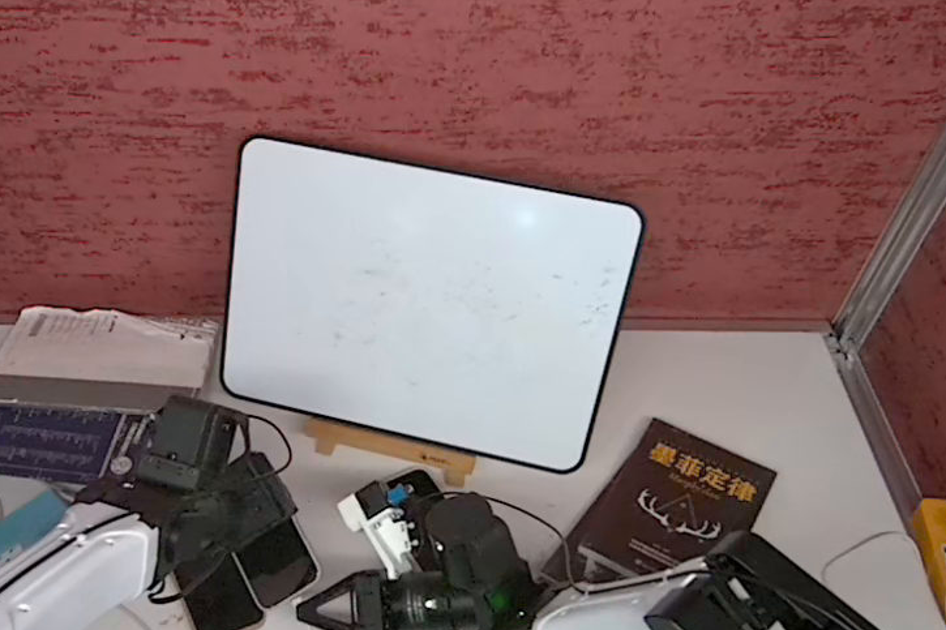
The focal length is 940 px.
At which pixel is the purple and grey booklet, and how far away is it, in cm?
(63, 385), 111.9 cm
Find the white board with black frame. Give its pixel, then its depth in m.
(462, 311), 0.982 m
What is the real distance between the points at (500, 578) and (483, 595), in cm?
2.2
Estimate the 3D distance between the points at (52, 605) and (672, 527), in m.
0.69
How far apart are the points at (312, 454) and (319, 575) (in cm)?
22.7
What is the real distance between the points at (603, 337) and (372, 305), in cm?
24.0
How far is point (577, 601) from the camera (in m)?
0.70
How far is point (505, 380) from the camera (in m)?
0.98
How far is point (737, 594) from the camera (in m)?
0.60
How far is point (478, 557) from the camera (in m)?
0.77
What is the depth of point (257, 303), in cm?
103.3
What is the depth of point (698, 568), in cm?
59.8
